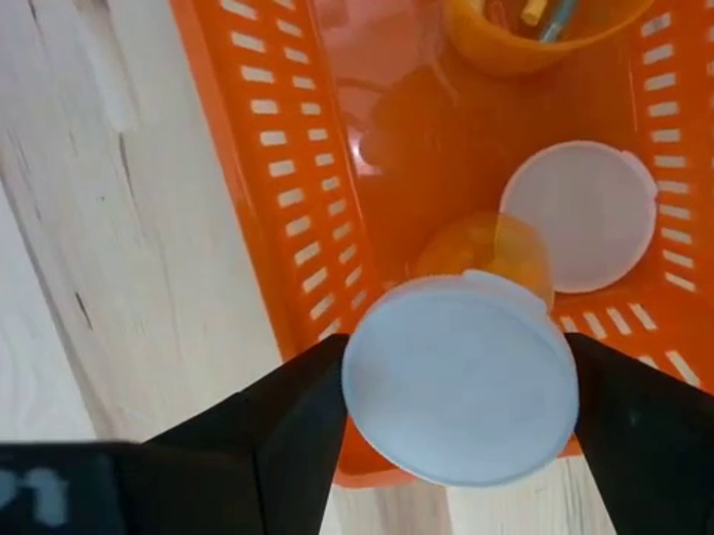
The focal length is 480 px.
Which side of the upright white-capped bottle located at [577, 216] do I nudge, left or right, so it ends up farther from the middle of the image?
(A) left
(B) right
A
If the photo were rotated 180 degrees, which side of the pill bottle located at [457, 378] would the upright white-capped bottle located at [577, 216] be on, left or right?
(A) right
(B) left
B
Considering only the upright white-capped bottle located at [577, 216] and the pill bottle located at [457, 378], is the upright white-capped bottle located at [577, 216] in the background or the foreground?
(A) the background
(B) the foreground
A
If the upright white-capped bottle located at [577, 216] and the pill bottle located at [457, 378] were slid sideways until both sat on one line of sight from the camera, which would be hidden behind the other, the pill bottle located at [457, 378] or the upright white-capped bottle located at [577, 216]?
(A) the pill bottle
(B) the upright white-capped bottle
B
